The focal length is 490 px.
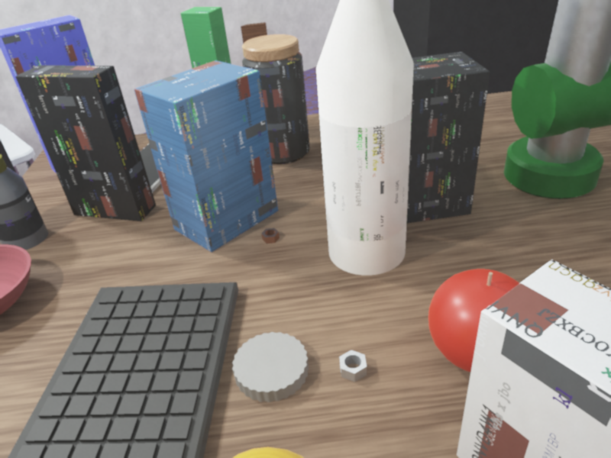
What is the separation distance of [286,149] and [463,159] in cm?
24.1

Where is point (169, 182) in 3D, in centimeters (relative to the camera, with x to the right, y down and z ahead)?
(-13.8, -4.7, 50.4)

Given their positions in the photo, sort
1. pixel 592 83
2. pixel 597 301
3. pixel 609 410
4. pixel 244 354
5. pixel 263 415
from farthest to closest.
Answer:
pixel 592 83 > pixel 244 354 > pixel 263 415 > pixel 597 301 > pixel 609 410

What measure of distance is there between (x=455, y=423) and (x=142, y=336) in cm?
24.8

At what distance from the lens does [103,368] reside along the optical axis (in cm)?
37.8

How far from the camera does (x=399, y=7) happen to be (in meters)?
2.399

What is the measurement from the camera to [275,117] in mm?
619

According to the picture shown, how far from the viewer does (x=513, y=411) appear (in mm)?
253

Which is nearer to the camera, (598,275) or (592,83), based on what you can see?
(598,275)

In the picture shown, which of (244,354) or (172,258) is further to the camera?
(172,258)

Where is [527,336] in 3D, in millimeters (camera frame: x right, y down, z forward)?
(102, 49, 227)

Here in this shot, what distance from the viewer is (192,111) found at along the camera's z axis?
0.437 metres

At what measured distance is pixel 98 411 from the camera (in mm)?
346

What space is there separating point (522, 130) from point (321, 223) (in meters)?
0.244

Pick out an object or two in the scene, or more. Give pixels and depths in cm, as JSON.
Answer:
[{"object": "cap", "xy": [270, 366], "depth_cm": 37.2}, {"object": "box", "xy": [89, 140], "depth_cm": 52.4}, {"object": "nut", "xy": [354, 372], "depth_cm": 36.4}]

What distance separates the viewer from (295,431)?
340mm

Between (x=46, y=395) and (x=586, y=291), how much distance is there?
0.364 meters

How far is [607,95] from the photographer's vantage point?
1.609 ft
